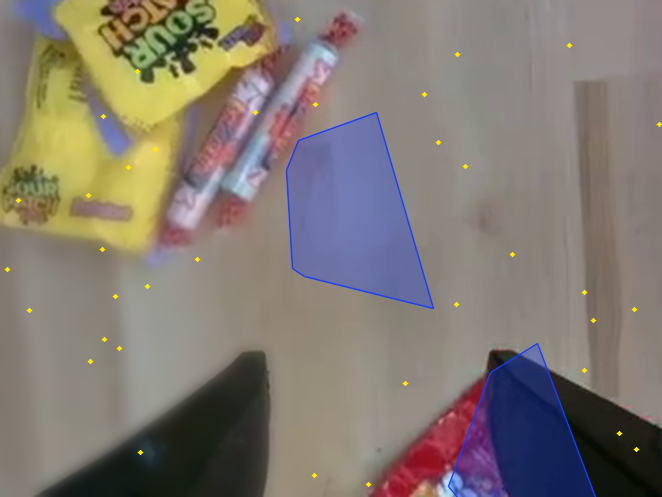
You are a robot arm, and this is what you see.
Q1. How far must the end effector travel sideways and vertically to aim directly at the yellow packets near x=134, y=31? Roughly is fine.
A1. 0.08 m left, then 0.06 m up.

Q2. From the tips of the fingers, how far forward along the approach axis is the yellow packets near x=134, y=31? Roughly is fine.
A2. 0.13 m.

